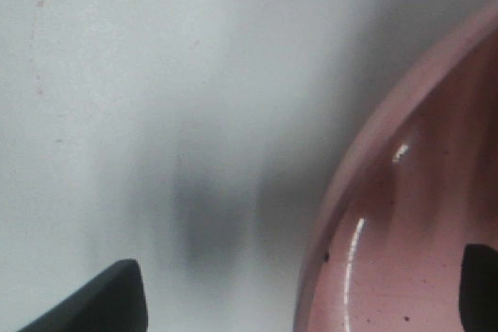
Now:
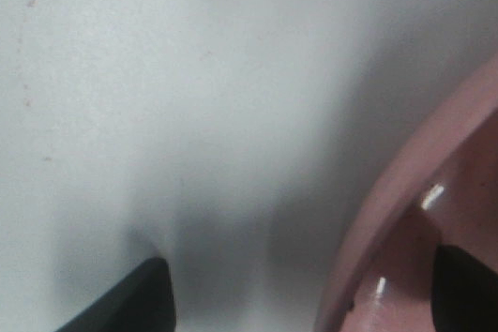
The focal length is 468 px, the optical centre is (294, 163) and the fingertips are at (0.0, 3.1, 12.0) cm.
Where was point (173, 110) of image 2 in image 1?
[168, 94]
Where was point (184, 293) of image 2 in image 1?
[183, 254]
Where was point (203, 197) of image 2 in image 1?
[196, 170]
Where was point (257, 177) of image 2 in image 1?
[244, 151]
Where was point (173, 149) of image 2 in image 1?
[168, 129]
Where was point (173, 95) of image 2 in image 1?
[168, 80]
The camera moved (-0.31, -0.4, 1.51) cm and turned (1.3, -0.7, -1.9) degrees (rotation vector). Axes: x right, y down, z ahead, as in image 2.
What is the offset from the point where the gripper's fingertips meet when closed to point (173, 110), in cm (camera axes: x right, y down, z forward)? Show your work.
In image 1: (168, 94)
Lens distortion: small
Without the rotation = (168, 94) rotated by (-1.3, 0.7, 1.9) degrees = (177, 101)
Parallax in y = 101 − 110 = -9 px, too small to triangulate
Estimated depth ≈ 10.1 cm
Right of the camera = (x − centre x) × depth / focal length = (173 − 294) × 10.1 / 468 = -2.6 cm
Down from the camera = (y − centre y) × depth / focal length = (110 − 163) × 10.1 / 468 = -1.1 cm
Offset = (right, down, depth) − fingertips = (-2.6, -1.1, 10.1) − (0.0, 3.1, 12.0) = (-2.6, -4.2, -1.9) cm
Is that point where the fingertips would close? no
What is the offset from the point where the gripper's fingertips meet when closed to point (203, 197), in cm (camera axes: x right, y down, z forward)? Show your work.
In image 1: (196, 170)
Lens distortion: small
Without the rotation = (196, 170) rotated by (-1.3, 0.7, 1.9) degrees = (202, 177)
Parallax in y = 177 − 197 = -20 px
Pixels from centre = 177 − 163 = 14 px
Depth = (focal length × move down − pixels from centre × move ahead) / parallax = (468 × (-0.4) − 14 × 1.51) / (-20) = (-187.2 − 21.14) / (-20) = -208.34 / (-20) = 10.4 cm
Right of the camera = (x − centre x) × depth / focal length = (203 − 294) × 10.4 / 468 = -2.0 cm
Down from the camera = (y − centre y) × depth / focal length = (197 − 163) × 10.4 / 468 = 0.8 cm
Offset = (right, down, depth) − fingertips = (-2.0, 0.8, 10.4) − (0.0, 3.1, 12.0) = (-2.0, -2.3, -1.6) cm
Is that point where the fingertips would close? no
